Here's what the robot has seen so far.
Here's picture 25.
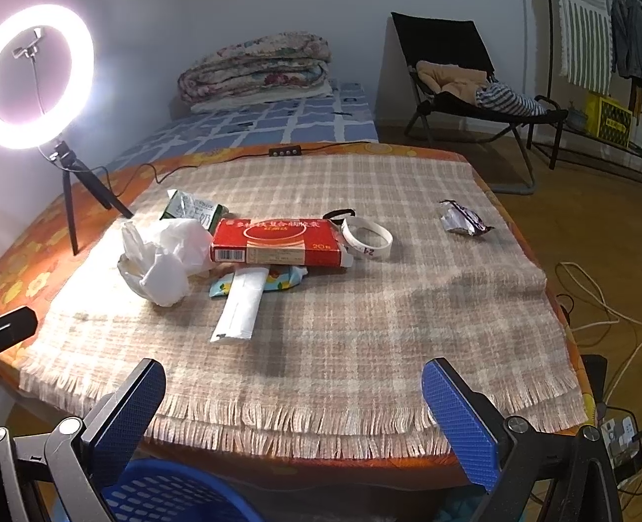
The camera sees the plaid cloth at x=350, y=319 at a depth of 284 mm.
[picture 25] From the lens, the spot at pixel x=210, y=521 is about 316 mm away.
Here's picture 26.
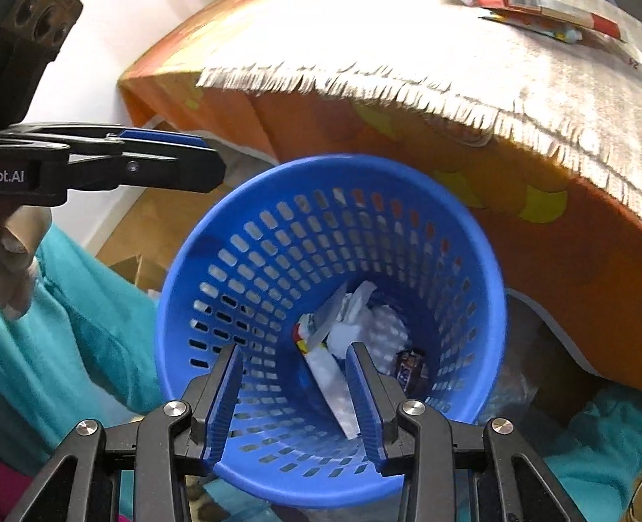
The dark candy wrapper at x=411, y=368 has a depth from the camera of 358 mm.
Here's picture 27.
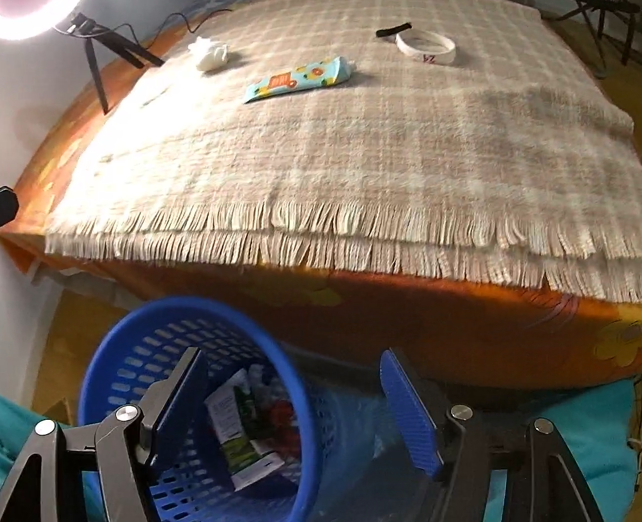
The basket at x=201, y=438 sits 365 mm from the camera.
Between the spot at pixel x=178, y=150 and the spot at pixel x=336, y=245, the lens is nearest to the spot at pixel x=336, y=245.
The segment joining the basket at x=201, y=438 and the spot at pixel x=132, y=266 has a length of 288 mm.
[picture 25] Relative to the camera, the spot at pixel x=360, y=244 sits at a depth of 344 mm.
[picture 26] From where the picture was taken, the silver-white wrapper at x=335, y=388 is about 351 mm away.
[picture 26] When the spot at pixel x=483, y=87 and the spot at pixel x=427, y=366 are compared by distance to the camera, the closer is the spot at pixel x=483, y=87.
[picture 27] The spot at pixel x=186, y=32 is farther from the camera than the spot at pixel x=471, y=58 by 228 mm.
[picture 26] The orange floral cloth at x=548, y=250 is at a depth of 175 mm.
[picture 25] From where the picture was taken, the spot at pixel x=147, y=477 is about 228 mm away.
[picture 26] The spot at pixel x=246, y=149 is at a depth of 466 mm.
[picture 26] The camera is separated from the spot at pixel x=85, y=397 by 220 mm.
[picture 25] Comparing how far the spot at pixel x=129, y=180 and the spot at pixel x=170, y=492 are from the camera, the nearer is the spot at pixel x=170, y=492.
